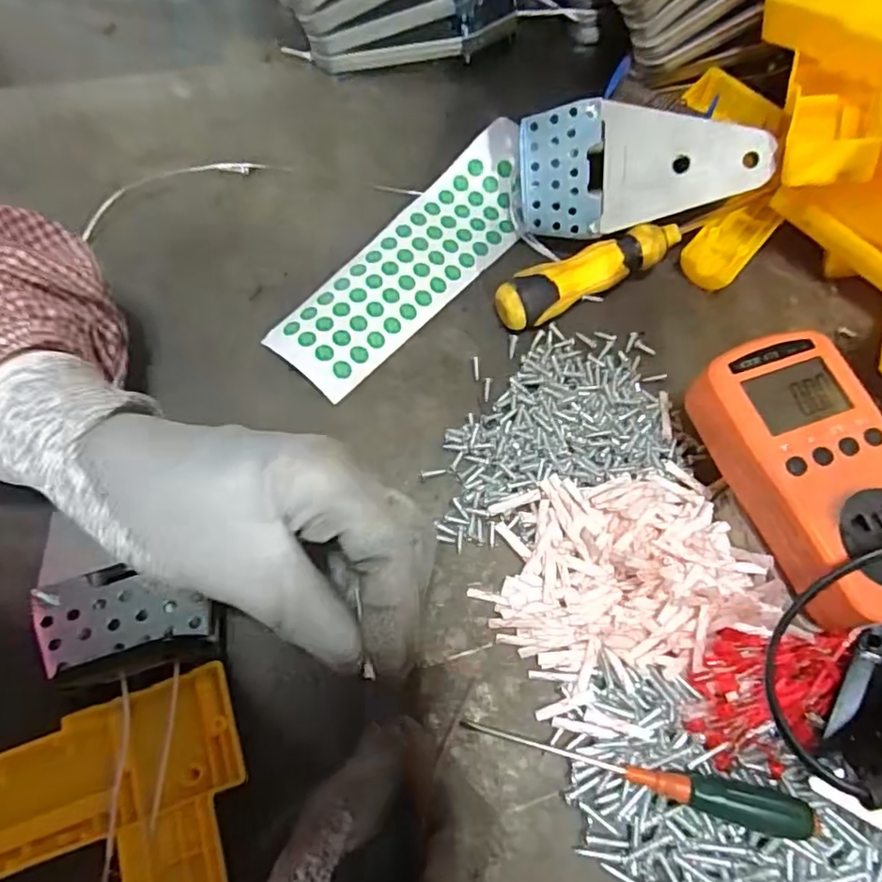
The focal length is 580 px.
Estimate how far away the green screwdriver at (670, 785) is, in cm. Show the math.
Opposite edges: (473, 722), (814, 835)
Real size across the view ≈ 14.9 cm
Size in the image = √((814 - 473)² + (835 - 722)²) = 359 px
Distance from the camera = focal length · real size / size in the image = 580 · 14.9 / 359 = 24.1 cm
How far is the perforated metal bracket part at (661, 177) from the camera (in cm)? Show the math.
Opposite edges: (517, 211), (774, 137)
Real size across the view ≈ 15.1 cm
Size in the image = √((774 - 517)² + (211 - 137)²) = 267 px
Distance from the camera = focal length · real size / size in the image = 580 · 15.1 / 267 = 32.8 cm
